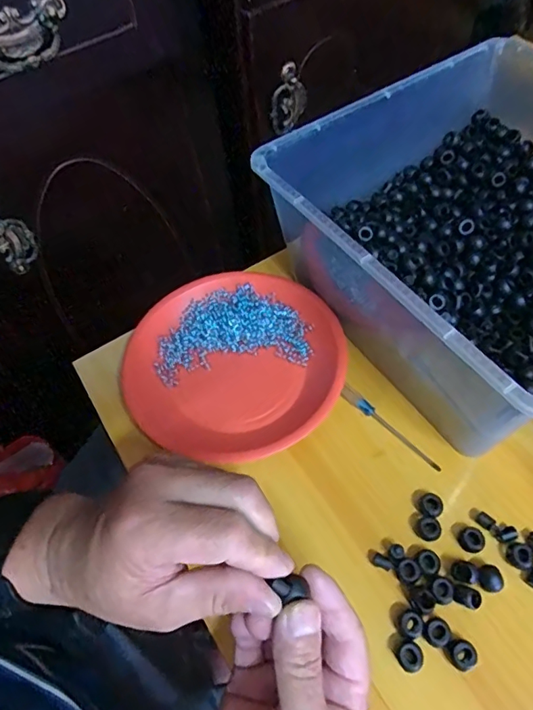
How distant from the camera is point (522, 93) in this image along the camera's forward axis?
47.5 cm

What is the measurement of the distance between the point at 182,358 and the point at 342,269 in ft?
0.57

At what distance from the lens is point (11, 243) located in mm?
538

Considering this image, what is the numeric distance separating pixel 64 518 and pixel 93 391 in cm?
19.6

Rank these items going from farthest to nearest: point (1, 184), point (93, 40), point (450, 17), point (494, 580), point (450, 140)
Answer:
point (450, 17) → point (1, 184) → point (450, 140) → point (93, 40) → point (494, 580)

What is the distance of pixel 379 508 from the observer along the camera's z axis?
0.38 m

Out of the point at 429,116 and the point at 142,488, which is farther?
the point at 429,116

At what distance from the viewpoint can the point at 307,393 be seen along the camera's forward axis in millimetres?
423

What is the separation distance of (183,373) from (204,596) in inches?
9.73

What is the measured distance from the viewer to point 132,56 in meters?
0.49

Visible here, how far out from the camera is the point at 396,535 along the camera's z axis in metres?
0.37

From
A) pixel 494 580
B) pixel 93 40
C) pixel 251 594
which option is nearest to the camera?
pixel 251 594

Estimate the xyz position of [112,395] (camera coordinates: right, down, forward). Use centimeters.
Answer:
(-14.3, 3.7, 45.1)

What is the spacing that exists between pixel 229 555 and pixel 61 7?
0.47 m

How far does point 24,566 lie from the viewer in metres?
0.26

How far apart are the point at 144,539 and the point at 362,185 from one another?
39.4 centimetres

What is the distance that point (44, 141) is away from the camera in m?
0.53

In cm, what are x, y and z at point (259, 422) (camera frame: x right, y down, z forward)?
(-0.6, 5.9, 42.5)

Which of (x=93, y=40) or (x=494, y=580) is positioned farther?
(x=93, y=40)

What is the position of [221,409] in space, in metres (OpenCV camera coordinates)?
(-0.040, 0.049, 0.436)

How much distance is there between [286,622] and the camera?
0.24 meters

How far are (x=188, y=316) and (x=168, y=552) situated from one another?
0.944 feet

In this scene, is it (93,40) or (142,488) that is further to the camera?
(93,40)
